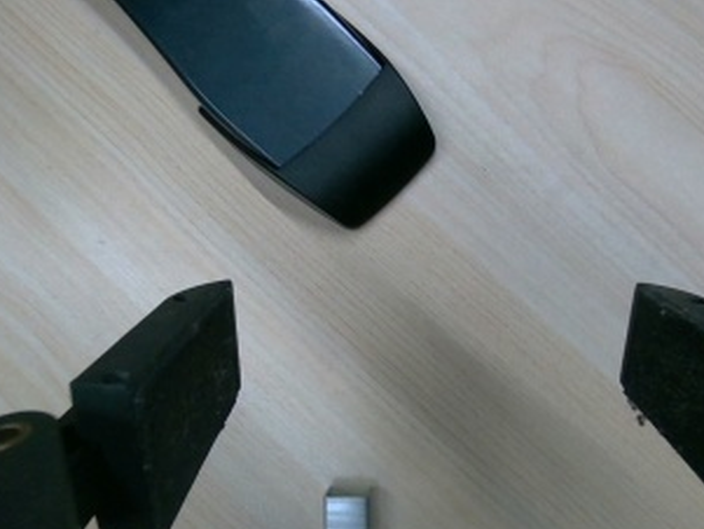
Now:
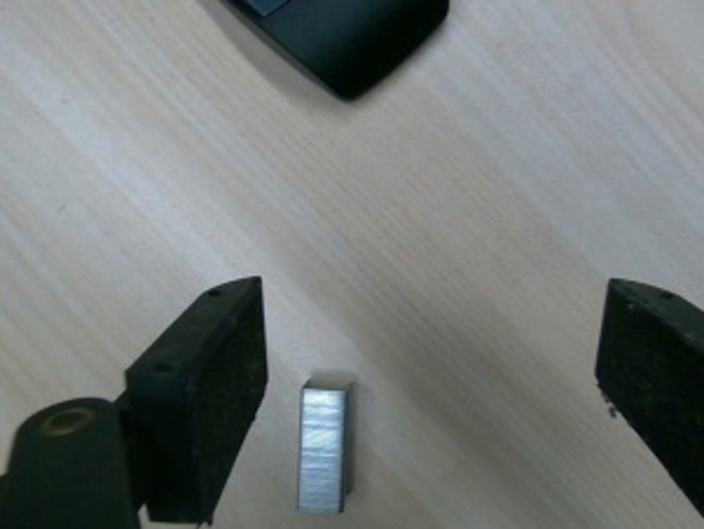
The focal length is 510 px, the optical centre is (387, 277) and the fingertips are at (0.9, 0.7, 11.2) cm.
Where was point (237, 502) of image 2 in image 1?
out of view
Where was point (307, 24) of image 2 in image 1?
[315, 170]
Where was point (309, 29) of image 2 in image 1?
[317, 173]
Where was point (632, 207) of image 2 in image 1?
[617, 303]
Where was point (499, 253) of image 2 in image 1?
[500, 354]
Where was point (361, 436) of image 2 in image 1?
out of view
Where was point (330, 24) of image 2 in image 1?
[334, 167]
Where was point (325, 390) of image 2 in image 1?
[346, 497]
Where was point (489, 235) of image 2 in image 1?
[490, 338]
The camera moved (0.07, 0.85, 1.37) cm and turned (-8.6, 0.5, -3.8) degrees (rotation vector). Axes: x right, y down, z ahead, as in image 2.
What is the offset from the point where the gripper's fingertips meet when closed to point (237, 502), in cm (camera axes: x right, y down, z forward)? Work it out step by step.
Same point in image 1: out of view, so can't triangulate
Depth by eye ~ 14.8 cm
Right of the camera = (x - centre x) * depth / focal length = (237 - 387) * 14.8 / 510 = -4.4 cm
Down from the camera = (y - centre y) * depth / focal length = (502 - 277) * 14.8 / 510 = 6.5 cm
From the fingertips = (right, down, depth) - fingertips = (-4.4, 6.5, 14.8) - (0.9, 0.7, 11.2) = (-5.3, 5.8, 3.6) cm
Between the fingers? no
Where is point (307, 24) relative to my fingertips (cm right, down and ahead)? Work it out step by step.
Same point in image 1: (315, 170)
Lens distortion: small
With the camera's turn undone = (315, 170) rotated by (8.6, -0.5, 3.8) degrees = (317, 82)
Shift in y = 82 - 24 = 58 px
Pixels from centre = 82 - 277 = -195 px
Depth = (focal length * move down - pixels from centre * move ahead) / shift = (510 * 0.85 - (-195) * 1.37) / 58 = (433.5 - (-267.15)) / 58 = 700.65 / 58 = 12.1 cm
Right of the camera = (x - centre x) * depth / focal length = (307 - 387) * 12.1 / 510 = -1.9 cm
Down from the camera = (y - centre y) * depth / focal length = (24 - 277) * 12.1 / 510 = -6.0 cm
From the fingertips = (right, down, depth) - fingertips = (-1.9, -6.0, 12.1) - (0.9, 0.7, 11.2) = (-2.8, -6.7, 0.9) cm
Between the fingers? no
